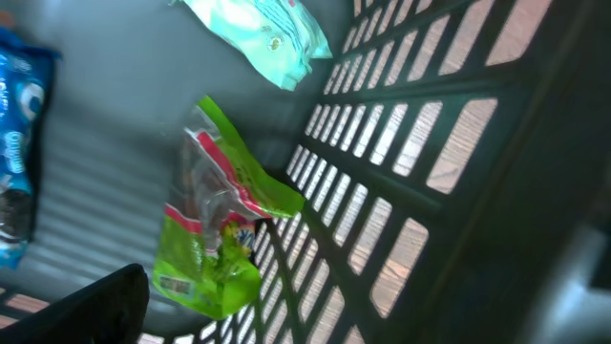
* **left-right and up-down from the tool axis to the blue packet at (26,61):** Left by 196 mm, up by 48 mm.
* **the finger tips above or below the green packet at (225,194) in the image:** Below.
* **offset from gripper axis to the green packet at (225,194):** Left by 55 mm, down by 34 mm.
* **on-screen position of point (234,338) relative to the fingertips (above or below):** Below.
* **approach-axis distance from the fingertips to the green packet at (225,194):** 113 mm.
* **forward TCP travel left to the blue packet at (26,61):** 156 mm.
